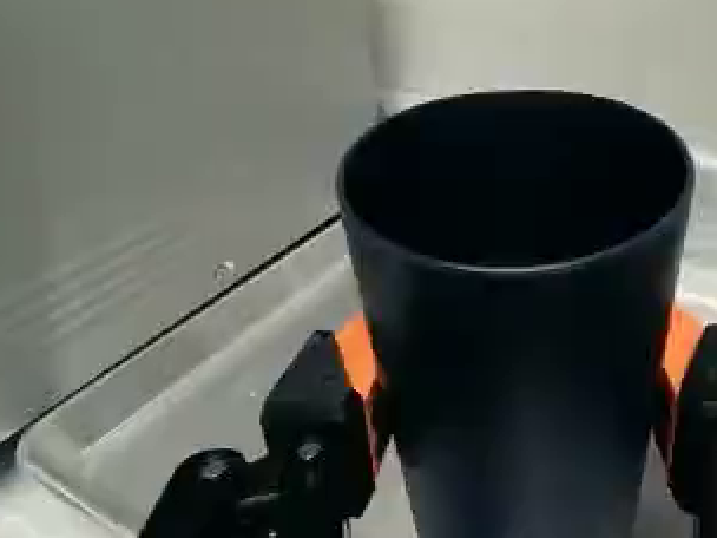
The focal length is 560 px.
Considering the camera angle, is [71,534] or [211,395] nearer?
[71,534]

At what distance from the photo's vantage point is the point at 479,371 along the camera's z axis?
112 millimetres

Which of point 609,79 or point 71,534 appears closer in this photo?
point 71,534

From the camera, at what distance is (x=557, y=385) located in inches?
4.27

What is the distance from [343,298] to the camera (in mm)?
447

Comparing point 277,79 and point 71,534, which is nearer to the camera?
point 71,534

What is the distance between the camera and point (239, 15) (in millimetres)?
353

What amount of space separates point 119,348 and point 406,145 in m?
0.27

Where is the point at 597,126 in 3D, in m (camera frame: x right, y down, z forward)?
(0.067, -0.041, 0.149)

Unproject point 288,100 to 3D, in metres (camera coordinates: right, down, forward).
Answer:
(-0.046, -0.116, 0.403)

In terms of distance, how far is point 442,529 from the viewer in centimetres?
15.6

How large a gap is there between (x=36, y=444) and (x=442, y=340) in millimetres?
291

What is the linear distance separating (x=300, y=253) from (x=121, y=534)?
201mm

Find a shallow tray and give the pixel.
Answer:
[189, 404]

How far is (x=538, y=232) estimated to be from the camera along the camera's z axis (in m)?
0.18

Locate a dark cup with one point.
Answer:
[534,414]

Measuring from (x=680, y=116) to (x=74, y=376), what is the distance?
419 mm

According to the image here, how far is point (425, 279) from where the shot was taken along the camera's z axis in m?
0.11

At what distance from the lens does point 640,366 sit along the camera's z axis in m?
0.12
